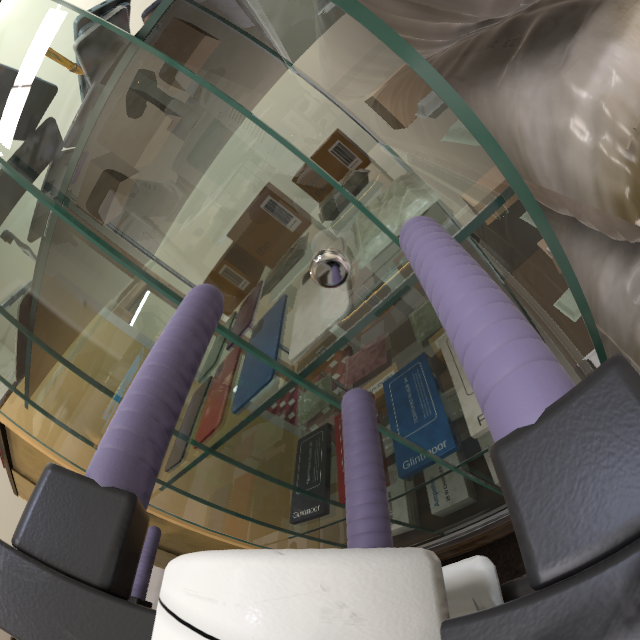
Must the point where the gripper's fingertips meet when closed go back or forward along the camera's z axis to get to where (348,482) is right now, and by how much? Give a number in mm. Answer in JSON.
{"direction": "back", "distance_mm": 20}

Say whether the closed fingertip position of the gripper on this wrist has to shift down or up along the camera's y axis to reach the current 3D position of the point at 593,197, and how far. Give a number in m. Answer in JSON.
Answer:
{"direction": "up", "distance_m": 0.056}

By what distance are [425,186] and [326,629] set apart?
0.278 meters

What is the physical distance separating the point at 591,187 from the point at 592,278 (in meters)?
0.147

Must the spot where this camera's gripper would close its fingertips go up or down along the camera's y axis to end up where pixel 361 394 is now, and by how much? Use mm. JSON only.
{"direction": "down", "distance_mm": 39}

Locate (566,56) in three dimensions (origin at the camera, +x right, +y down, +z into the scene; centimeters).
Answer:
(11.8, -12.6, 8.8)

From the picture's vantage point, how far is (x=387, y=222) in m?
0.244

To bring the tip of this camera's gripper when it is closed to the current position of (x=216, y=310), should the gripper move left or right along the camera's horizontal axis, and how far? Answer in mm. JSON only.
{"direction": "left", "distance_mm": 42}

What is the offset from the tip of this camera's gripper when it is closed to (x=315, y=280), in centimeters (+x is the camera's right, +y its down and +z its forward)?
(-0.5, -1.8, 3.2)

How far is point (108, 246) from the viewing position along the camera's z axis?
6.91 inches

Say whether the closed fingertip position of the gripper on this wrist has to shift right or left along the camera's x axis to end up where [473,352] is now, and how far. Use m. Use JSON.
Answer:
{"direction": "right", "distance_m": 0.025}

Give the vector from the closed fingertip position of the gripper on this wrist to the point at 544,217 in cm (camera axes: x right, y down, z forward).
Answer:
(12.4, -5.6, 0.8)

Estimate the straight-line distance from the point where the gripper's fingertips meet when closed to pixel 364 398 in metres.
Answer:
0.046

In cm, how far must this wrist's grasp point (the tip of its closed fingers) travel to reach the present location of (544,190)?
15.5

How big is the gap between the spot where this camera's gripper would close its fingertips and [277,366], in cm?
9.6

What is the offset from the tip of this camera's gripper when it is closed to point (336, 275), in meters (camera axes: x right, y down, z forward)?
(0.006, -0.021, 0.030)

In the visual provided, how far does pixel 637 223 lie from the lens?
0.292ft

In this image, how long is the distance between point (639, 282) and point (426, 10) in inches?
9.04

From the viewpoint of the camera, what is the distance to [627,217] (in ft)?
0.307

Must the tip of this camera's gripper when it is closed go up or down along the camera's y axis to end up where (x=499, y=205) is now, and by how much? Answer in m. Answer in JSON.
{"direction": "up", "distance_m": 0.069}
